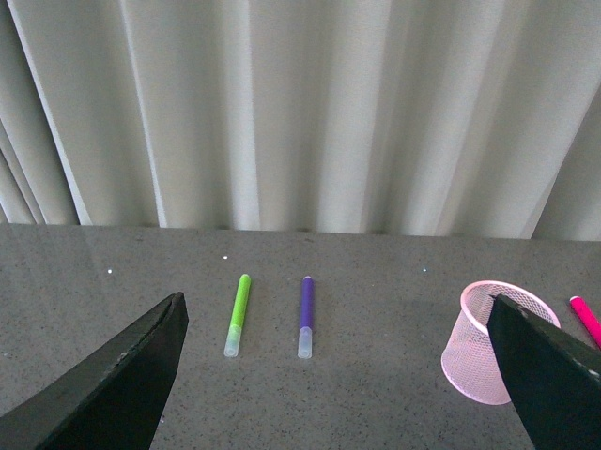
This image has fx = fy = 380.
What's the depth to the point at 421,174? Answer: 61.8 cm
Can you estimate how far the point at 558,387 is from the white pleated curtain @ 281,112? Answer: 52.3 cm
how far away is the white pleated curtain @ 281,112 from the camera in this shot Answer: 55.1 cm
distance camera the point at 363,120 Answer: 54.7 cm
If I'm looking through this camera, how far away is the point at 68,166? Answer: 57.4 cm
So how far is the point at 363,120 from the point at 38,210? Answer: 56.5 cm
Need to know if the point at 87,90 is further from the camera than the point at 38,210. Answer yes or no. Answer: No
